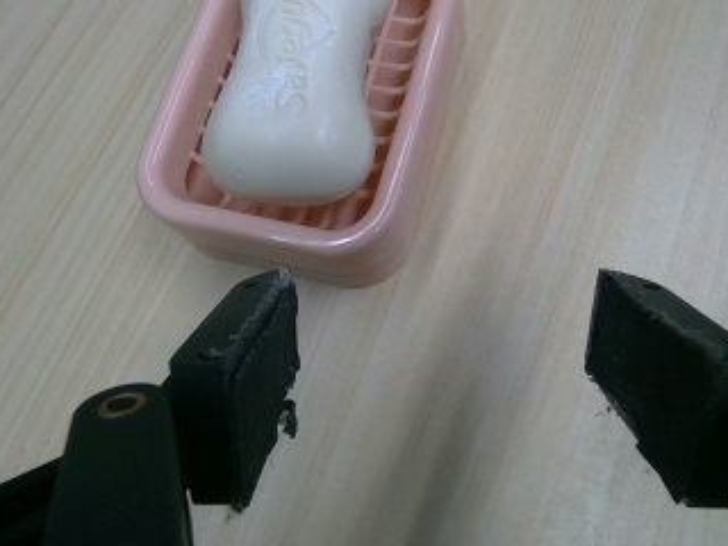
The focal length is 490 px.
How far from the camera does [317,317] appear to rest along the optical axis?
0.555 feet

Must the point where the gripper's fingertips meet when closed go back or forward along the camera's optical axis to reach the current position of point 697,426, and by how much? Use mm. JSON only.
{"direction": "back", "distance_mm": 44}

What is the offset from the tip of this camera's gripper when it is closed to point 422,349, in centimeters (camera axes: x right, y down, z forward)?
(0.1, 1.9, 4.9)

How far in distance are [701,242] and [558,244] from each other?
0.05 m

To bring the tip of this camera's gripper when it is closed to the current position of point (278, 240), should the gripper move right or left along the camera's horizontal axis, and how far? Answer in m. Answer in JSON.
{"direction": "left", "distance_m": 0.043}

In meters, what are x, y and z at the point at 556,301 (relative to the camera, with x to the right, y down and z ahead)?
(0.063, 0.009, 0.158)

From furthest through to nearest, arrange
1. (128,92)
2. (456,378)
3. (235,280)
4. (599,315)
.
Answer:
(128,92)
(235,280)
(456,378)
(599,315)

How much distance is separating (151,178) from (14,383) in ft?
0.30

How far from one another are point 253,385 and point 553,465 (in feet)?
0.36

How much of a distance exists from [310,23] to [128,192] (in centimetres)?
10.0

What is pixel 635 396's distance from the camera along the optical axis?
8.2 cm

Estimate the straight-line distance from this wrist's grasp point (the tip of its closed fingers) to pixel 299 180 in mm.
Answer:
55

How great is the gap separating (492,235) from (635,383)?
0.09 m

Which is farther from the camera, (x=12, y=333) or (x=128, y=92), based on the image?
(x=128, y=92)

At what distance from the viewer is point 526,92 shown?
0.18 meters

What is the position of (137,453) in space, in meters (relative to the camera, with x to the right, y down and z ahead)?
(-0.026, 0.021, 0.059)

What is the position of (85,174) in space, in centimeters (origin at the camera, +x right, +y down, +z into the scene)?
(-10.9, -3.9, 20.0)

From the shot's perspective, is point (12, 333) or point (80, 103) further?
point (80, 103)

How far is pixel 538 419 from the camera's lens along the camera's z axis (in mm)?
150

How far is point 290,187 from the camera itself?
0.14 m

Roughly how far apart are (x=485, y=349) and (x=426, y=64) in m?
0.09

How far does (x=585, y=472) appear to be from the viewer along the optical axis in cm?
14.4

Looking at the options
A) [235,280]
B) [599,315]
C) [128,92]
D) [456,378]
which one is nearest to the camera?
[599,315]

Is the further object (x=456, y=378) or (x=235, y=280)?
(x=235, y=280)

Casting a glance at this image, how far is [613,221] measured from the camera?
162 millimetres

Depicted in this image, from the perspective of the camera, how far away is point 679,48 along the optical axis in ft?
0.57

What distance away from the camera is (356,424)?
0.16 meters
